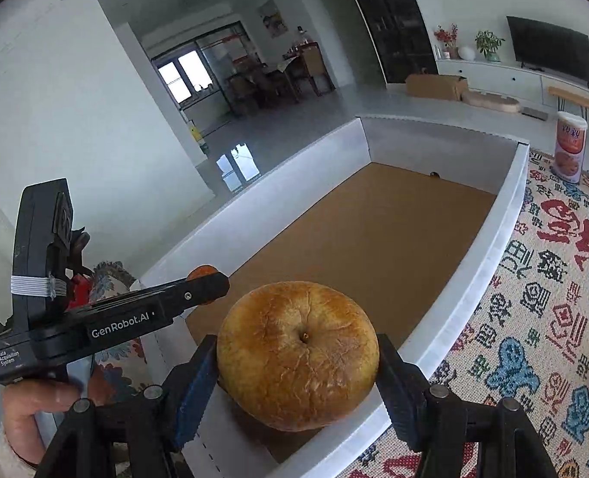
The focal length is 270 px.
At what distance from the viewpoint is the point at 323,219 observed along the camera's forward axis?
0.414 meters

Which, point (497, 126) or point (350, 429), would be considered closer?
point (350, 429)

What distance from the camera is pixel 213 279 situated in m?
0.198

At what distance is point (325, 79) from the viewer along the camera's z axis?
3.765 meters

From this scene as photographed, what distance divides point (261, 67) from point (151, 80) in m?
2.406

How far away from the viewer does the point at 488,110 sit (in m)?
1.704

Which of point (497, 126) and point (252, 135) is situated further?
point (252, 135)

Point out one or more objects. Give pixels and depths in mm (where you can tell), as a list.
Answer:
- patterned tablecloth (549, 301)
- wrinkled yellow-brown apple (296, 355): 87 mm

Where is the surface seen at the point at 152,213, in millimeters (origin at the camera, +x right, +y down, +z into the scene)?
(-1084, -222, 1827)

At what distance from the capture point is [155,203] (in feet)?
5.949

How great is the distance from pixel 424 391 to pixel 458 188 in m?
0.380

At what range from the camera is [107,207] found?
1597mm

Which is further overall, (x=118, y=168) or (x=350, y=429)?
(x=118, y=168)

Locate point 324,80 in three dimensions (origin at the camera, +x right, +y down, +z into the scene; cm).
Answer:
(48.5, -260.8, 375.8)

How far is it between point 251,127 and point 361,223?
3.684 m

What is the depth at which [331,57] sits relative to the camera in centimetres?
351.8

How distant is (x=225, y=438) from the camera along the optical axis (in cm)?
16.1

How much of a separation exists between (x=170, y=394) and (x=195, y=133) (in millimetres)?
3956
